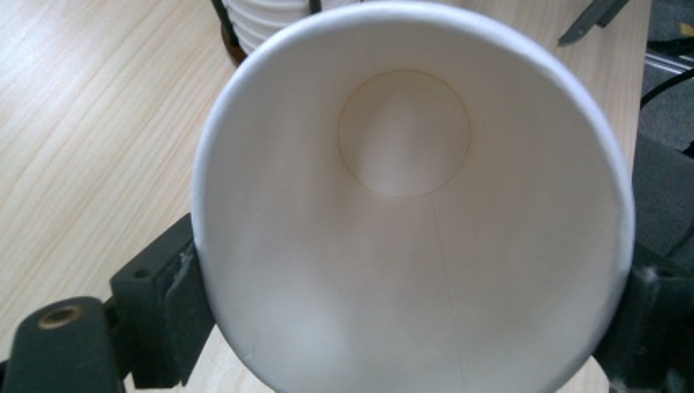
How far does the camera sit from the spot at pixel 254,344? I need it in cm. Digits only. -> 8.0
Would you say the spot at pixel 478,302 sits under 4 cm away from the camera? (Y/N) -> N
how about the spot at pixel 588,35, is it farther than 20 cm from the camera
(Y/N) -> Y
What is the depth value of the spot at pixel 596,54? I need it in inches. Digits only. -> 11.0
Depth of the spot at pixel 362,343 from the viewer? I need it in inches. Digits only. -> 3.6
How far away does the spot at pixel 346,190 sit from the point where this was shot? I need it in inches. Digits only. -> 5.3
